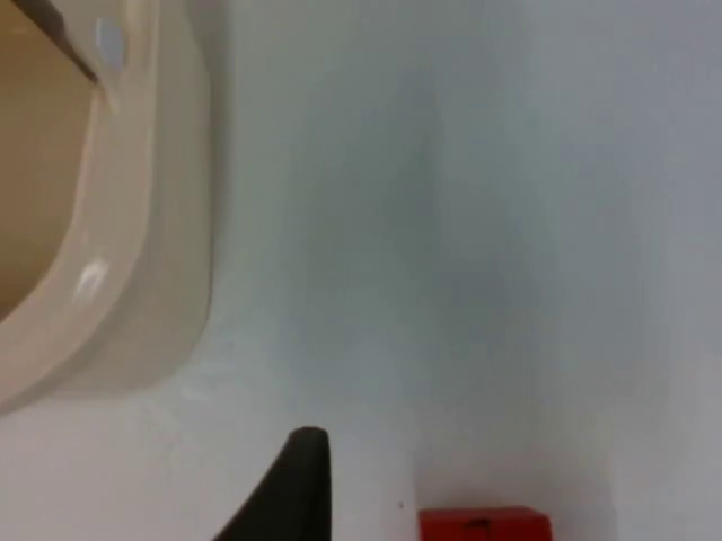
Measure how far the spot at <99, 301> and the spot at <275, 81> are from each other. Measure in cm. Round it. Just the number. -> 21
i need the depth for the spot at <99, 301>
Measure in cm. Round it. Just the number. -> 21
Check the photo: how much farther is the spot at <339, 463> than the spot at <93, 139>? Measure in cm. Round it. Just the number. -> 10
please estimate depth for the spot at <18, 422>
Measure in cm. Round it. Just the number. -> 34
